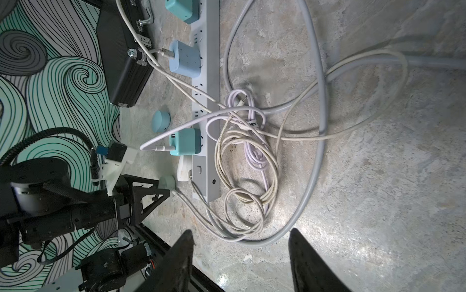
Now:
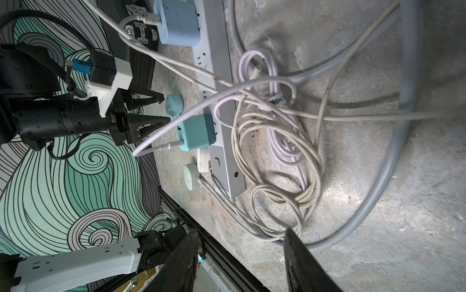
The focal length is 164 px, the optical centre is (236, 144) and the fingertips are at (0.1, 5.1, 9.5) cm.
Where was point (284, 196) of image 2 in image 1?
[252, 195]
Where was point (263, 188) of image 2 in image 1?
[236, 190]
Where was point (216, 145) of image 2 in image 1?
[200, 155]
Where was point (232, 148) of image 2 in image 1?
[214, 158]
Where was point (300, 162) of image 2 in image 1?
[265, 168]
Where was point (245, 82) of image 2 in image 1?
[234, 107]
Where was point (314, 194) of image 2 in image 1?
[273, 192]
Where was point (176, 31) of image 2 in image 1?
[184, 65]
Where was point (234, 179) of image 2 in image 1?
[211, 185]
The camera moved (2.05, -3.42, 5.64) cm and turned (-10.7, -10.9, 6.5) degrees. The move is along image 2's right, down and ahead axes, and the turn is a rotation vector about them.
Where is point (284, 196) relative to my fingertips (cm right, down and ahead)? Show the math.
Match in image 1: (252, 195)
Lens distortion: small
With the camera's turn undone = (252, 195) rotated by (10.7, 10.9, -6.5) degrees = (287, 160)
Shift in y = 160 - 196 = -36 px
Pixels from centre = 160 - 144 = 16 px
Depth = (focal length × move down - pixels from centre × move ahead) / shift = (164 × (-3.42) - 16 × 5.64) / (-36) = (-560.88 - 90.24) / (-36) = -651.12 / (-36) = 18.1 cm
Right of the camera ≈ 5.3 cm
Down from the camera ≈ 5.3 cm
Offset = (right, down, depth) - fingertips = (5.3, 5.3, 18.1) - (0.1, 5.1, 9.5) = (5.2, 0.2, 8.6) cm
Between the fingers? no
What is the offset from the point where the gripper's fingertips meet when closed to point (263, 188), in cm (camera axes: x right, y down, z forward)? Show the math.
Match in image 1: (236, 190)
Lens distortion: small
With the camera's turn undone = (236, 190) rotated by (10.7, 10.9, -6.5) degrees = (271, 157)
Shift in y = 157 - 188 = -31 px
Pixels from centre = 157 - 144 = 13 px
Depth = (focal length × move down - pixels from centre × move ahead) / shift = (164 × (-3.42) - 13 × 5.64) / (-31) = (-560.88 - 73.32) / (-31) = -634.2 / (-31) = 20.5 cm
Right of the camera ≈ 3.3 cm
Down from the camera ≈ 5.1 cm
Offset = (right, down, depth) - fingertips = (3.3, 5.1, 20.5) - (0.1, 5.1, 9.5) = (3.2, 0.0, 11.0) cm
Between the fingers? no
